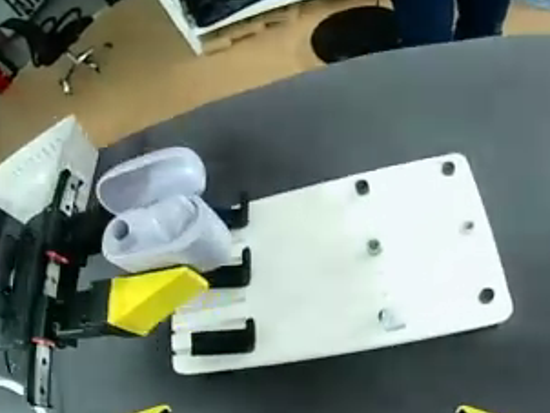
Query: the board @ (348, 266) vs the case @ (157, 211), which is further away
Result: The board lies farther out.
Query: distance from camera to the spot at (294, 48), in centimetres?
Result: It's about 176.1 centimetres away.
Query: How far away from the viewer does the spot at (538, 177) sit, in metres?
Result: It's about 0.293 metres away.
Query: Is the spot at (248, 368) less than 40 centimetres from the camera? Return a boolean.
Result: True
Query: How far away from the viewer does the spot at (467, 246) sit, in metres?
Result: Somewhere near 0.282 metres.
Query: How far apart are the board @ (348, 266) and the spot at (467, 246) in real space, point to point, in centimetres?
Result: About 10.0 centimetres, straight-line.
